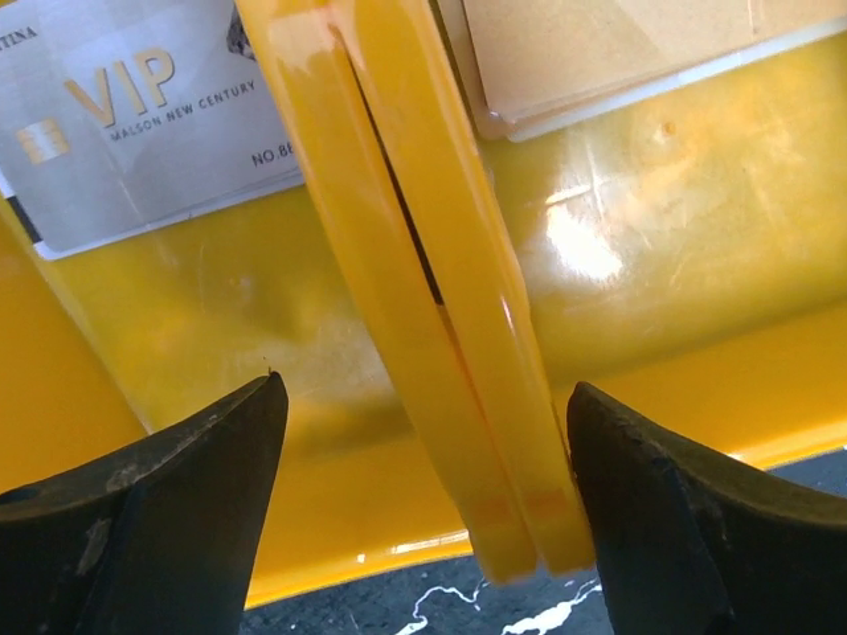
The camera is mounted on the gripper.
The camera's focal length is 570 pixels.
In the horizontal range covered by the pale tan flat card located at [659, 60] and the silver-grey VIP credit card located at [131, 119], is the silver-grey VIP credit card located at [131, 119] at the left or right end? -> left
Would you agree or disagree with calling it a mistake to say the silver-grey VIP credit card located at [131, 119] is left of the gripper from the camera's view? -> disagree
